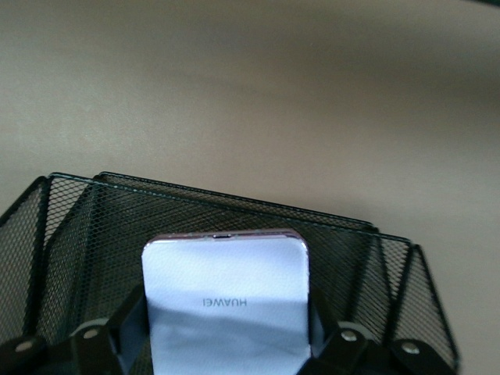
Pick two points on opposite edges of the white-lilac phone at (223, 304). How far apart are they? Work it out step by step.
Real size: about 7.2 cm
Opposite edges: (147, 308), (309, 301)
Size in the image = sqrt((309 - 147)^2 + (308 - 301)^2) = 162 px
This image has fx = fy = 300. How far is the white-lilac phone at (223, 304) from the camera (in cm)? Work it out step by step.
Depth = focal length * real size / size in the image = 300 * 7.2 / 162 = 13.3 cm
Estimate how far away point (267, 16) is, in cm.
25.4
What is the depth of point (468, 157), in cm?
27.3
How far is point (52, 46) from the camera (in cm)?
24.5
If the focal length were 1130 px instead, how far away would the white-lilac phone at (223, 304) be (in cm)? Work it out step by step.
Depth = focal length * real size / size in the image = 1130 * 7.2 / 162 = 50.2 cm
